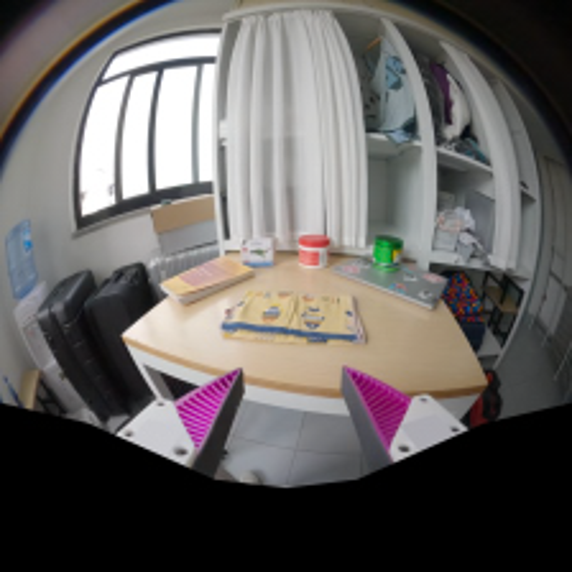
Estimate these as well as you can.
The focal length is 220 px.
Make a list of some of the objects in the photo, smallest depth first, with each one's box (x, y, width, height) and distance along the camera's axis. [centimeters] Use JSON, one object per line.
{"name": "gray laptop", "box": [332, 258, 115, 51], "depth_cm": 48.8}
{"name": "green jar", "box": [373, 235, 30, 36], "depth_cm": 58.9}
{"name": "yellow book", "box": [161, 258, 94, 46], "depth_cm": 61.2}
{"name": "red and white container", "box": [299, 235, 30, 33], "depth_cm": 65.3}
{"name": "small white box", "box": [432, 227, 28, 26], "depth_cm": 67.9}
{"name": "small white box", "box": [240, 237, 36, 31], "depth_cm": 69.7}
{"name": "black suitcase", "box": [84, 263, 69, 151], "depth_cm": 75.8}
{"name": "colorful backpack", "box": [442, 271, 43, 81], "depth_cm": 78.4}
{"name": "cardboard box", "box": [151, 194, 63, 41], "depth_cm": 92.6}

